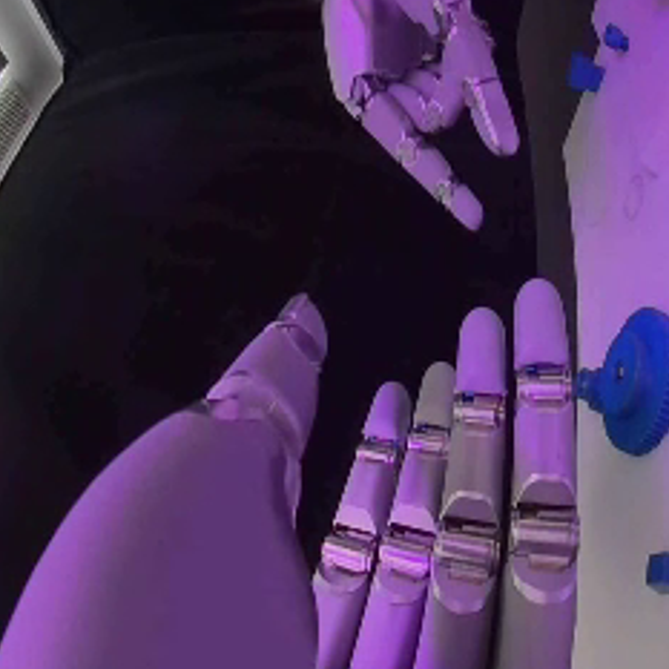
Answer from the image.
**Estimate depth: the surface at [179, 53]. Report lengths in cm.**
The camera is 106 centimeters from the surface at [179, 53].

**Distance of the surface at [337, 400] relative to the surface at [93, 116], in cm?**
I'd say 106 centimeters.

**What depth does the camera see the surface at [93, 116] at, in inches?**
Somewhere near 40 inches.

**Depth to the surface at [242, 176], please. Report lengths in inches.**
Close to 32 inches.

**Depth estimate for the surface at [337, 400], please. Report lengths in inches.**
I'd say 24 inches.

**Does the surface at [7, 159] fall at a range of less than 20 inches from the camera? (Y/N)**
N

